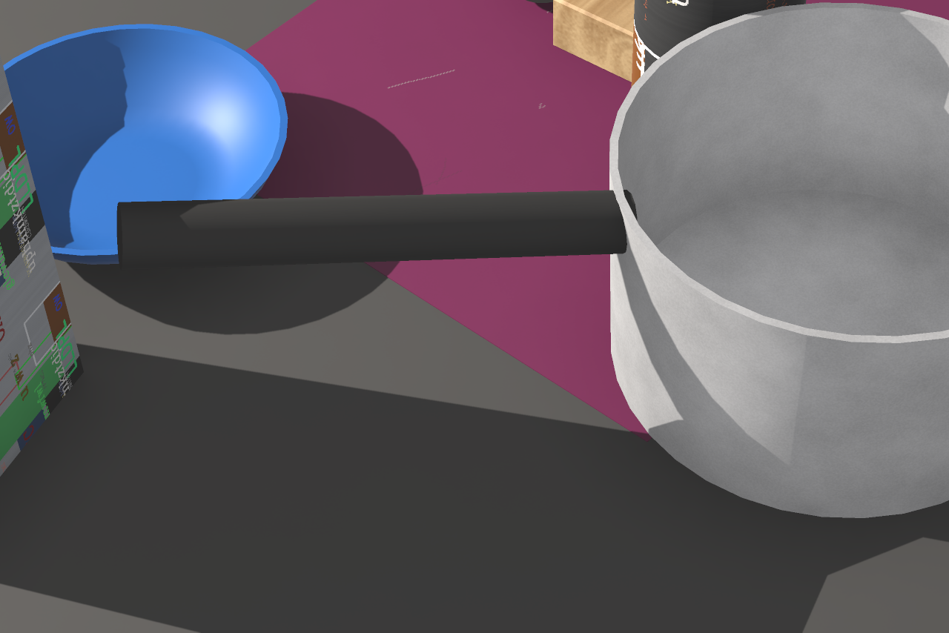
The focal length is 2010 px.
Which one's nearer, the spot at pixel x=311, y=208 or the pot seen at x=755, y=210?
Going with the spot at pixel x=311, y=208.

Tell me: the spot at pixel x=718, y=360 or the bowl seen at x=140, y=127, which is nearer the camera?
The spot at pixel x=718, y=360 is in front.

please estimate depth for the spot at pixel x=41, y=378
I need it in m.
Looks like 0.732 m.

